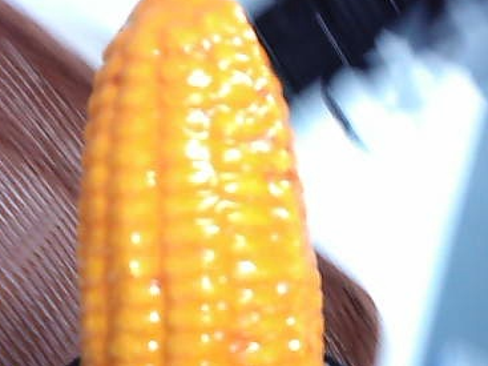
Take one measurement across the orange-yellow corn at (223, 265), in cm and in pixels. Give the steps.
Actual size ≈ 5.0 cm
Opposite edges: (79, 265), (315, 265)
Size in the image = 315 - 79 = 236 px
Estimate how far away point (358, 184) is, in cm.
63.2
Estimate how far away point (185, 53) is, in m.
0.117
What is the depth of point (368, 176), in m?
0.645
